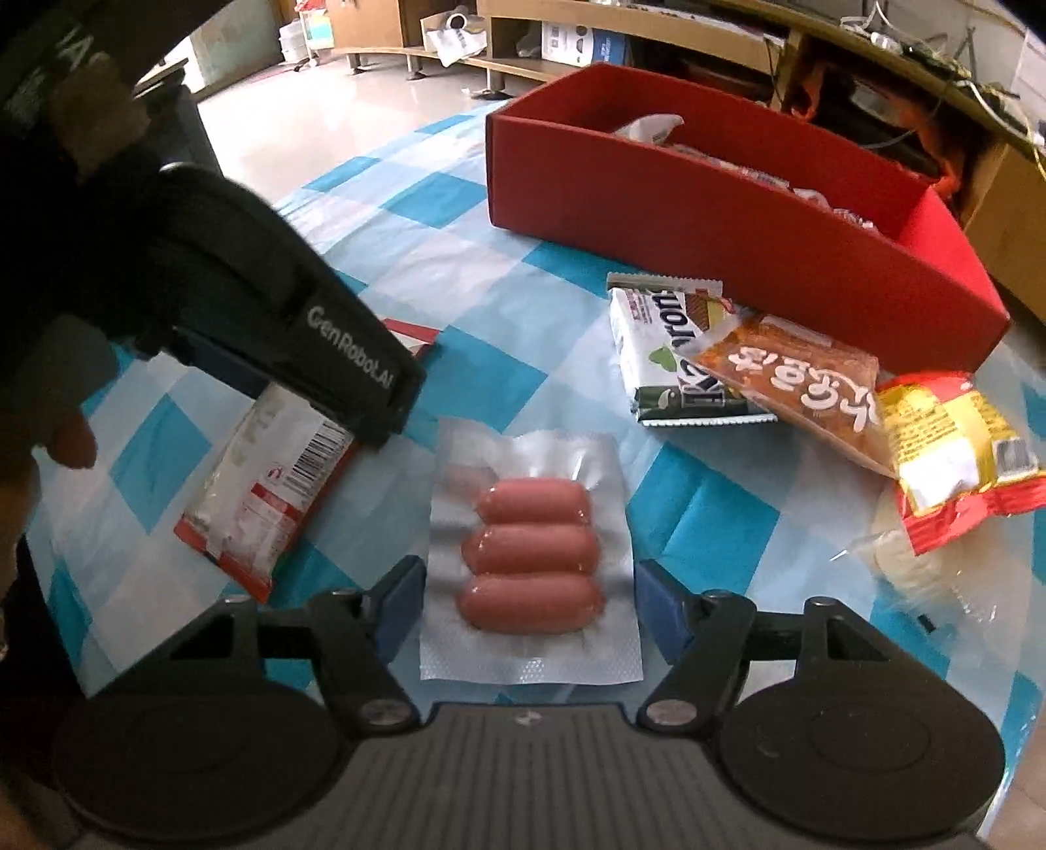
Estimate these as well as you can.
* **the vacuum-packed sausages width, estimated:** 15 millimeters
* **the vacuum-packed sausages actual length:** 41 millimeters
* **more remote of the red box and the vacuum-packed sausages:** the red box
